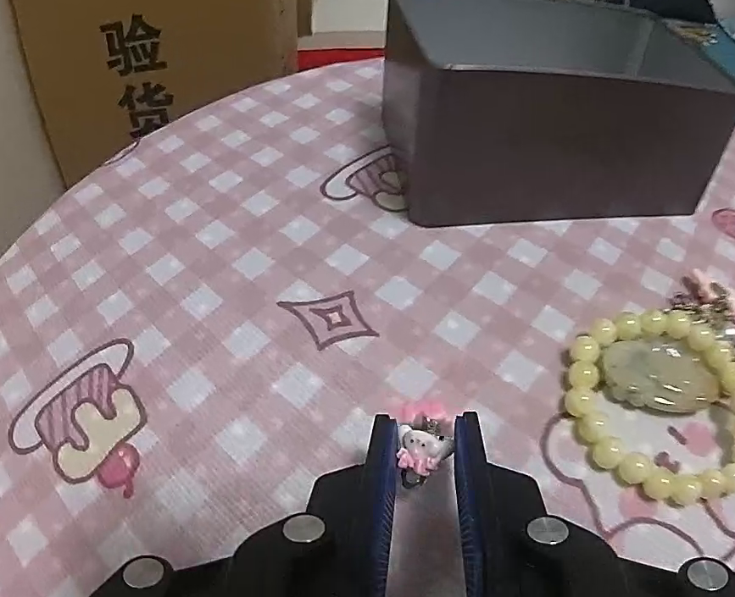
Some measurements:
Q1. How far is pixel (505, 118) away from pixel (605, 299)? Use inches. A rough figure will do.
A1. 3 in.

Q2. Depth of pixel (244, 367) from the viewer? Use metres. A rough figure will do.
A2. 0.16 m.

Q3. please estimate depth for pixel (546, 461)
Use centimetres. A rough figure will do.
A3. 14 cm.

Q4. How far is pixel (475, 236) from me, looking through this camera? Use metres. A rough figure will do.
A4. 0.20 m.

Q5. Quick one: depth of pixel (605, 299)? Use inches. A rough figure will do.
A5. 7 in.

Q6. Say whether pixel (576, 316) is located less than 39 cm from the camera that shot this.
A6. Yes.

